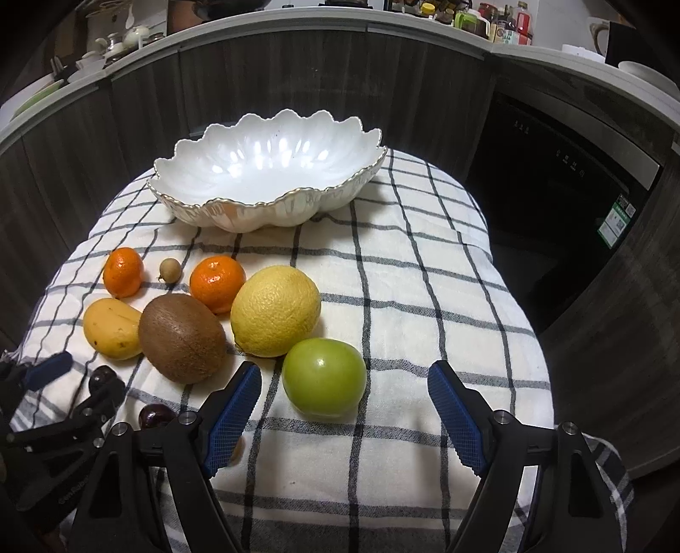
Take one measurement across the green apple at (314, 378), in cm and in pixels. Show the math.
Actual size: about 4.6 cm
Edge pixels: (281, 374), (366, 385)
Size in the image = sqrt((366 - 281)^2 + (385 - 374)^2) = 86 px
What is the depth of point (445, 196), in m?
0.33
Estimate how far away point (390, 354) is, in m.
0.18
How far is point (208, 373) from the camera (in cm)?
14.2
